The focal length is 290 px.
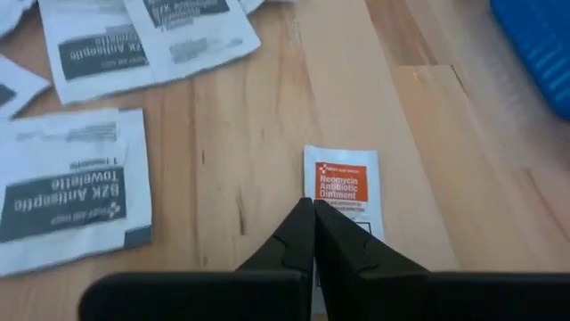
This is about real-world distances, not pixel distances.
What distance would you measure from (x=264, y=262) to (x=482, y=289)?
3.9cm

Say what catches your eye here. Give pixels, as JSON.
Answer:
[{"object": "ointment packet", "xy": [343, 191]}]

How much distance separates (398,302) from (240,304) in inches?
0.92

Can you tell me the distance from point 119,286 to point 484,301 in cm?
4.5

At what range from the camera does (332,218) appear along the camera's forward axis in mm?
84

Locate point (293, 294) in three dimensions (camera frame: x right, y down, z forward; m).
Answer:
(0.001, 0.016, 0.035)

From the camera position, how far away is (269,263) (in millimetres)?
61

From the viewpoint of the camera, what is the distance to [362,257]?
6.4 cm

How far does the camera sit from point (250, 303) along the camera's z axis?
0.118 feet

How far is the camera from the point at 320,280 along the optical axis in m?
0.083

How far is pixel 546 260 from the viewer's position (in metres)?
0.087

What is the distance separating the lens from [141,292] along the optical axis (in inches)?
1.39

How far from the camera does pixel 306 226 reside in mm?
79

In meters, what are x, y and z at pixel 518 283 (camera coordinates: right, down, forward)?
(0.028, 0.015, 0.035)
